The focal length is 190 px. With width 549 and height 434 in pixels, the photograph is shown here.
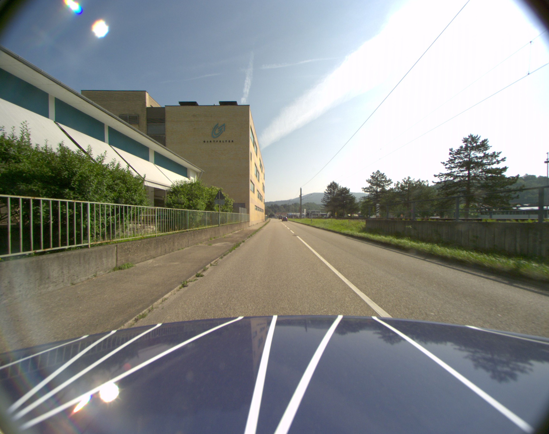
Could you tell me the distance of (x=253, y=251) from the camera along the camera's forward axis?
31.1ft

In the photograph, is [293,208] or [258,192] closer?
[258,192]

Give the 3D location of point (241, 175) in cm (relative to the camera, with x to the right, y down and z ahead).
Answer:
(-515, -656, 2927)

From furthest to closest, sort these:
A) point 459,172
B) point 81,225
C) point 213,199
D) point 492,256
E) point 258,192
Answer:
point 258,192, point 459,172, point 213,199, point 492,256, point 81,225

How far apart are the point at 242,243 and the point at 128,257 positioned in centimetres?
679

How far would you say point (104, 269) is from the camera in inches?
189

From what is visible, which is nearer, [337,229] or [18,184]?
[18,184]

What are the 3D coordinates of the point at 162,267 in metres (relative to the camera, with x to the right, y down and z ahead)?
(-3.66, 1.55, 6.24)

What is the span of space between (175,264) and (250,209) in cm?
2303

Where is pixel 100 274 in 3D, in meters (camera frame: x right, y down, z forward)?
(-4.26, 1.35, 4.68)

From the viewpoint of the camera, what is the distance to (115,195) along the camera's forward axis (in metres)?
6.28

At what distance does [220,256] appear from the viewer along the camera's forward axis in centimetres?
807

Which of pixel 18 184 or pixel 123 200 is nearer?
pixel 18 184

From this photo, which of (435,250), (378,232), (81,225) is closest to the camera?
(81,225)

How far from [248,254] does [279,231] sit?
13.7 m

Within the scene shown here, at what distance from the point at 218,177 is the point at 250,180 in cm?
487

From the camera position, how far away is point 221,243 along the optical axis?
11721 millimetres

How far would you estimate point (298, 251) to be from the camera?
31.0 feet

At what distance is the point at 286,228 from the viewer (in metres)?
26.4

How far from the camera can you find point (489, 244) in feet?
20.8

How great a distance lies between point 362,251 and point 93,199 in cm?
1009

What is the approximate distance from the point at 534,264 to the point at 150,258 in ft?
37.1

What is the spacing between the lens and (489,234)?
6.33m
